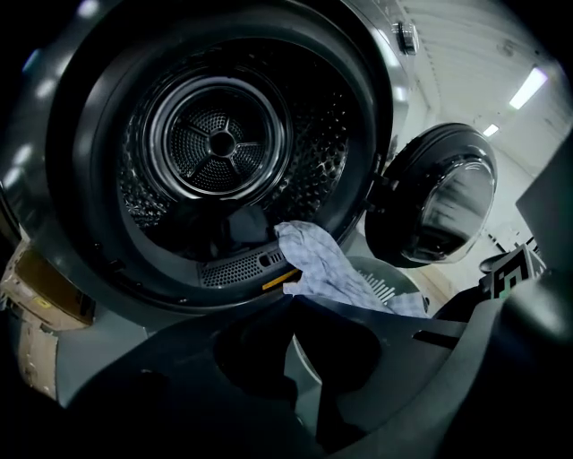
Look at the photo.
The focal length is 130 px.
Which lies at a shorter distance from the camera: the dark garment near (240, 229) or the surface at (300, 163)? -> The dark garment near (240, 229).
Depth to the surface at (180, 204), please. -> About 29.8 centimetres.
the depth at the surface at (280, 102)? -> About 41.4 centimetres.
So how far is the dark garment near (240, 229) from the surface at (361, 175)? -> About 28.9 centimetres.
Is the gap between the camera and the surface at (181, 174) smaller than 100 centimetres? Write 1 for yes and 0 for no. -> 1
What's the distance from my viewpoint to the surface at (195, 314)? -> About 18.5 centimetres.
